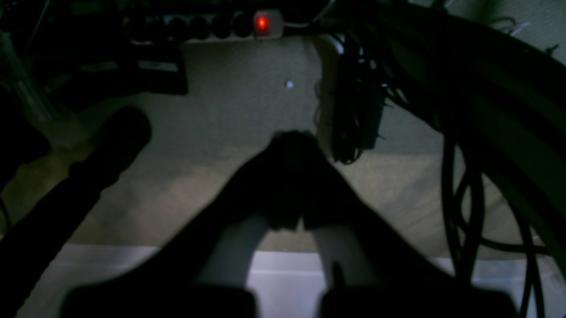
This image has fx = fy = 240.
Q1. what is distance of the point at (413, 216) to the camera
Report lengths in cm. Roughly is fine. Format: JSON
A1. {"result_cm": 87}

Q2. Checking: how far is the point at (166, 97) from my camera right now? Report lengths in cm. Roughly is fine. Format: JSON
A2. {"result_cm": 66}

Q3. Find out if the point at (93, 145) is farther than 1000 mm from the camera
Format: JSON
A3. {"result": false}

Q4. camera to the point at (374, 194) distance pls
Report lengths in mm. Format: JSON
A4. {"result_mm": 814}

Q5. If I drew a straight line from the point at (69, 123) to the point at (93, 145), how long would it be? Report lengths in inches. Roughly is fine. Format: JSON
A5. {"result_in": 3}

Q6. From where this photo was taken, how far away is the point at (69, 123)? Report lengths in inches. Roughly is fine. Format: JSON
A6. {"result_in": 28}

